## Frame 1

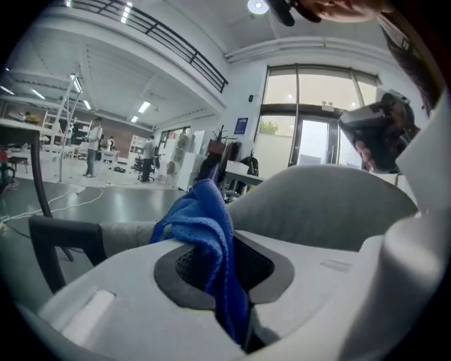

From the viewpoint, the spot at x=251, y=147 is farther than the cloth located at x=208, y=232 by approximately 2.03 meters.
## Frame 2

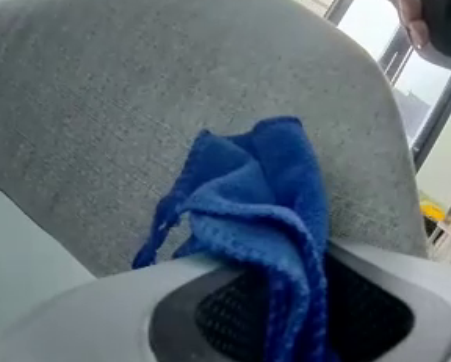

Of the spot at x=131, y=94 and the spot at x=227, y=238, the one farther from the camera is the spot at x=131, y=94.
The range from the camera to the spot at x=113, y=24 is 0.17 meters.
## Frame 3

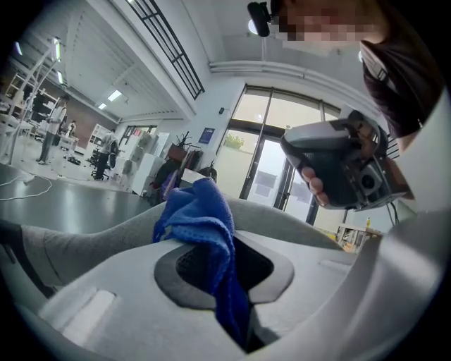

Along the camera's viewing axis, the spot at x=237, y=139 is 2.71 meters out.
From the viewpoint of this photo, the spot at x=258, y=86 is 2.95 meters away.
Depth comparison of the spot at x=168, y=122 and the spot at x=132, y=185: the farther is the spot at x=168, y=122.
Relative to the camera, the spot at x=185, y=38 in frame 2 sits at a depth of 0.16 meters.
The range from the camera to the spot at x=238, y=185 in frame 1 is 2.03 meters.
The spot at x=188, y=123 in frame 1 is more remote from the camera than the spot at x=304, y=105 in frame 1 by 2.22 meters.
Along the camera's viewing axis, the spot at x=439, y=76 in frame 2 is 1.67 meters out.
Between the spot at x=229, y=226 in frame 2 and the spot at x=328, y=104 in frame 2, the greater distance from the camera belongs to the spot at x=328, y=104 in frame 2.
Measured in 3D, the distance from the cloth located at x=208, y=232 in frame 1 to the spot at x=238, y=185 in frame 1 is 1.97 meters.
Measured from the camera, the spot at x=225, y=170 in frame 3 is 2.58 meters away.
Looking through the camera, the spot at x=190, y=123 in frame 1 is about 4.00 meters away.
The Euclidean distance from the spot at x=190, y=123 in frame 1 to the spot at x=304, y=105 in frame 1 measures 3.92 meters.
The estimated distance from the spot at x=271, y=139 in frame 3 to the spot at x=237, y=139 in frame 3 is 0.89 meters.
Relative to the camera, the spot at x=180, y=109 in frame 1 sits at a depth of 3.45 meters.
